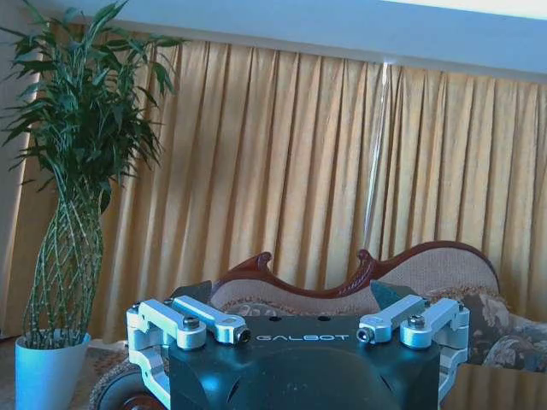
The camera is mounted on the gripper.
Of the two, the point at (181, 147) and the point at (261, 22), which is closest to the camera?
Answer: point at (261, 22)
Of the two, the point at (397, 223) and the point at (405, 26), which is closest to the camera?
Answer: point at (405, 26)
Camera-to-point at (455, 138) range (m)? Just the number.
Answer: 2.54
